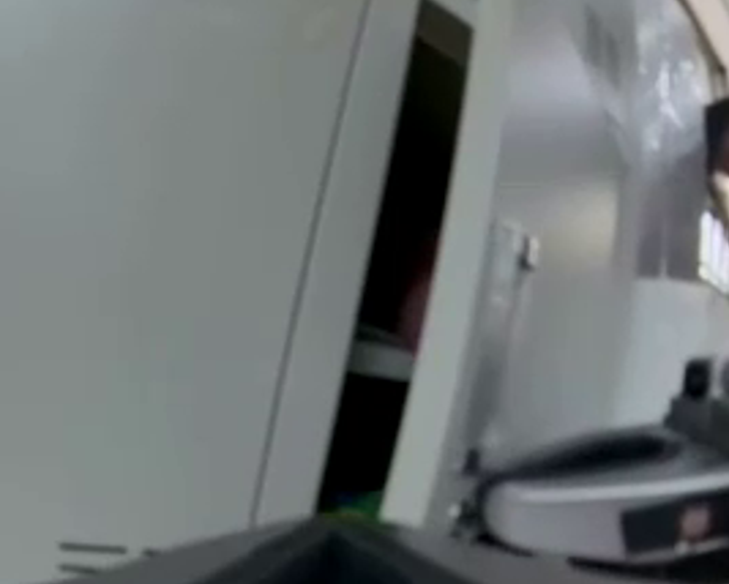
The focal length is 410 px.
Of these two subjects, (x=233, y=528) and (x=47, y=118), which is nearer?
(x=47, y=118)

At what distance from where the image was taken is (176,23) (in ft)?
0.492

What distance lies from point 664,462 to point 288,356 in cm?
16.7

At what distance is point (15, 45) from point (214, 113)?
8.8cm

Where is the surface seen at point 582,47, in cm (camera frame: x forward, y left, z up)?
(31.6, -19.4, 21.6)

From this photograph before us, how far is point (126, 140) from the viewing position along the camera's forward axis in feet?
0.468

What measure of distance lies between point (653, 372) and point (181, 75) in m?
0.390

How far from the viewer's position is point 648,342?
1.038 feet

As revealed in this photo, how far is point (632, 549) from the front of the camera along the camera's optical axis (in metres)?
0.119

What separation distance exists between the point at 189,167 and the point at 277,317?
0.074 m

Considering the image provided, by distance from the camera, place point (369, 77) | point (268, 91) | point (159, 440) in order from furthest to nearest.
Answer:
point (369, 77)
point (268, 91)
point (159, 440)

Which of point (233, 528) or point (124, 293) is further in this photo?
point (233, 528)

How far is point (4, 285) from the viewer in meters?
0.119

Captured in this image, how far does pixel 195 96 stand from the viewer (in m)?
0.156

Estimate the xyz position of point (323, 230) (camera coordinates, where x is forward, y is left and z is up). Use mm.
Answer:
(189, 19, 29)

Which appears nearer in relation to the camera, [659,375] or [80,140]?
[80,140]

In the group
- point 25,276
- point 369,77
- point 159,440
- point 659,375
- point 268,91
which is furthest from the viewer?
point 659,375

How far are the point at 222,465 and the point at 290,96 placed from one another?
0.558ft

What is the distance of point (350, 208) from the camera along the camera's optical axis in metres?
0.196

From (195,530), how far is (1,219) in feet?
0.501

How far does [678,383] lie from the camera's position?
0.293m

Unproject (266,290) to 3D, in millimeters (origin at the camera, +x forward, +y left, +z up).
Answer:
(175, 43, 1)

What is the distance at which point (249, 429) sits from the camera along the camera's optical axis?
17.1cm
